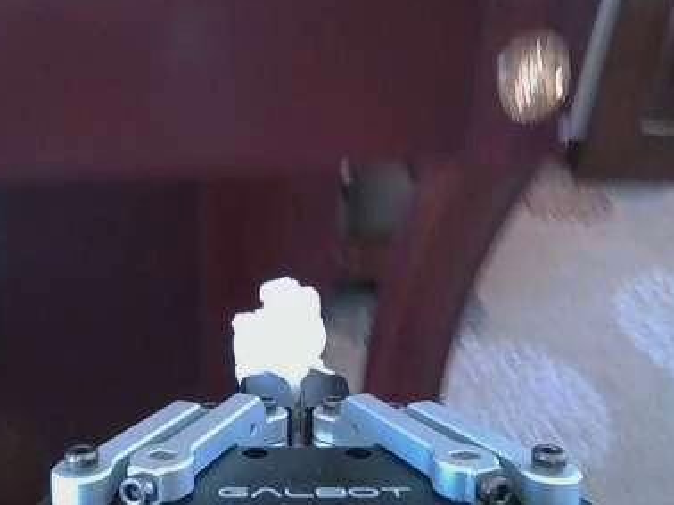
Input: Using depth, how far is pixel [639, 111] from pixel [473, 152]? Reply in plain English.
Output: Measured point to point, pixel [639, 111] and pixel [473, 152] are 168.1 cm apart.
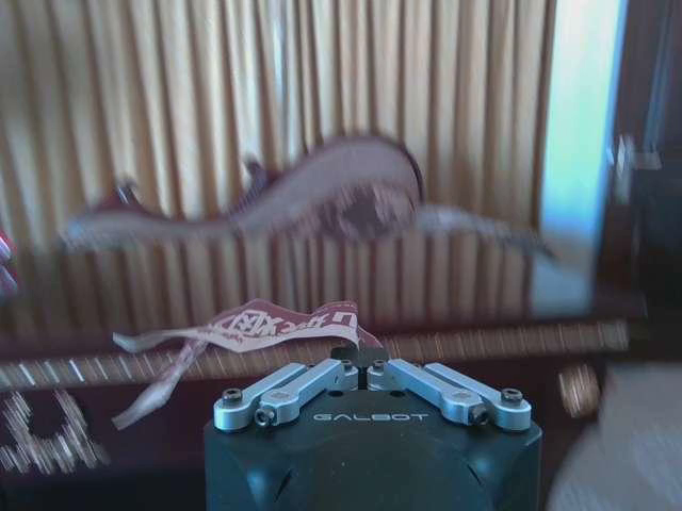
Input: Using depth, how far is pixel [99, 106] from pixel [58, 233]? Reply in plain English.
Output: Measured point to point, pixel [99, 106] and pixel [58, 233] are 77.8 cm apart.
